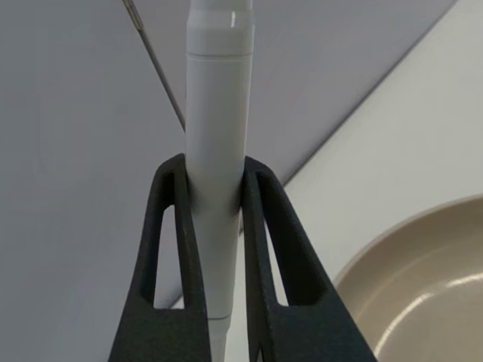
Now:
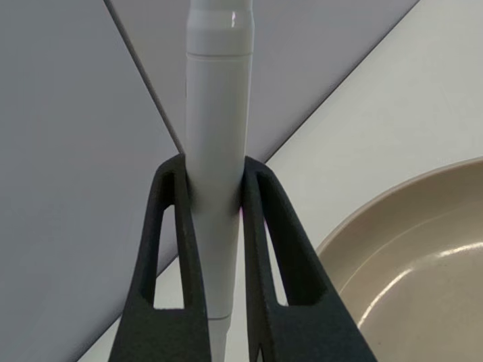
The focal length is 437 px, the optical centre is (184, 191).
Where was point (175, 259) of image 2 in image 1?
hidden
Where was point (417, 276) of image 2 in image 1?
[431, 301]
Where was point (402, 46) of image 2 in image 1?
[416, 75]
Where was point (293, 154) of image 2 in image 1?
[313, 179]
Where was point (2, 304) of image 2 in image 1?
[50, 320]
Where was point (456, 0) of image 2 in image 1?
[468, 31]
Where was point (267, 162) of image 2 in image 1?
[287, 186]
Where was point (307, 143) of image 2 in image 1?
[325, 169]
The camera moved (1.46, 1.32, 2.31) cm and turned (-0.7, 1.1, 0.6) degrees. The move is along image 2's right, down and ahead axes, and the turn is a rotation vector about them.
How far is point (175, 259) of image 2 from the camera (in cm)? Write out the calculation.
Match in image 1: hidden, so can't triangulate
Depth ~ 29.9 cm
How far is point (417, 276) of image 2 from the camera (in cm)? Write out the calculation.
Match in image 1: (431, 301)
Lens distortion: small
Corrected for the turn = (431, 301) rotated by (0.7, -1.1, -0.6) degrees = (420, 292)
Parallax in y = 292 - 276 = 16 px
Pixels from centre = 292 - 191 = 101 px
Depth = (focal length * move down - pixels from centre * move ahead) / parallax = (437 * 1.32 - 101 * 2.31) / 16 = (576.84 - 233.31) / 16 = 343.53 / 16 = 21.5 cm
